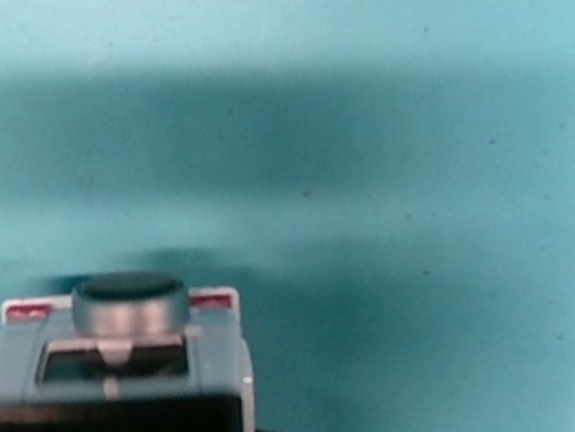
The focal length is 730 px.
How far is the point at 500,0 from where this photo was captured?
0.564 ft

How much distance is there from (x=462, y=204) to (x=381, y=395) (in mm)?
53

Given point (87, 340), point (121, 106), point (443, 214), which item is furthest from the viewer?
point (443, 214)

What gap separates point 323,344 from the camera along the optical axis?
0.612 ft

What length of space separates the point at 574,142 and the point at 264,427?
0.338 ft

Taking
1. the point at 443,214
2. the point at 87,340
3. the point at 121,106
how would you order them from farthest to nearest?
1. the point at 443,214
2. the point at 121,106
3. the point at 87,340

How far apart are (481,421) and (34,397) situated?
0.418 feet

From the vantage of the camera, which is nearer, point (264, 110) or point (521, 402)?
point (264, 110)

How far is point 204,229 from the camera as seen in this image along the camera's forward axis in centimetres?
17.4

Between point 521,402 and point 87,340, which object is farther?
point 521,402

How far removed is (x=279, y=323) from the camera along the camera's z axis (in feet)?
0.601

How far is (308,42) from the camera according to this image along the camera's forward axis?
166mm

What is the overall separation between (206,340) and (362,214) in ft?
0.203

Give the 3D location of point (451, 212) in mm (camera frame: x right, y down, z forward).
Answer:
(39, -1, 183)

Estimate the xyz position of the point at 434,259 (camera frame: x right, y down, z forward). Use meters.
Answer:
(0.035, 0.011, 0.186)

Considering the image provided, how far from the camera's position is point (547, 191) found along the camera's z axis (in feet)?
0.611

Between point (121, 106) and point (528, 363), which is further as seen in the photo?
point (528, 363)

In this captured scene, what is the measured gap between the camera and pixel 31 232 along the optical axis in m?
0.166

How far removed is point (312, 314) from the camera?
0.184 m

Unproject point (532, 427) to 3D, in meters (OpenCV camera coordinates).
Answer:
(0.064, 0.056, 0.203)

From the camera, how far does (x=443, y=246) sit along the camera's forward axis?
0.186 meters

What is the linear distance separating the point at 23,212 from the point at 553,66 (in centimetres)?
12.8
